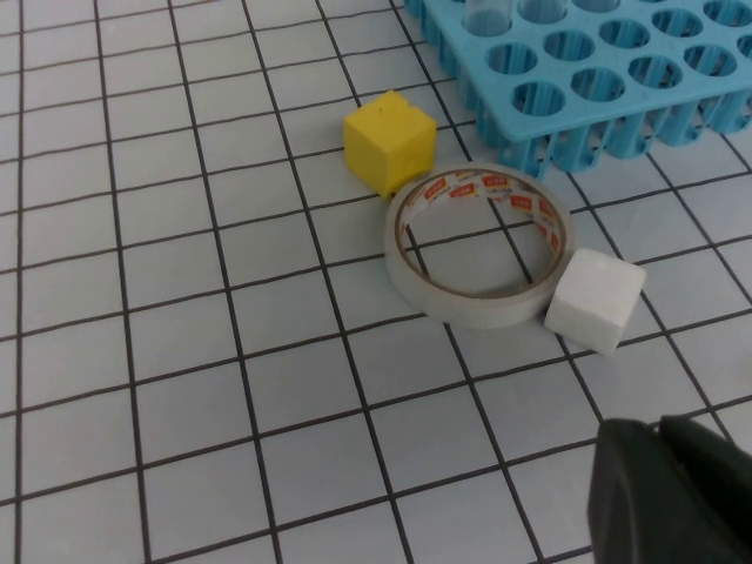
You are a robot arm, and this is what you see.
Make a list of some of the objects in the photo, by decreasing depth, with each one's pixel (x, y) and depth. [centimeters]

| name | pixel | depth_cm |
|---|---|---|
| yellow cube | [389, 142] | 37.4 |
| roll of tape | [498, 309] | 33.7 |
| white cube | [592, 304] | 32.4 |

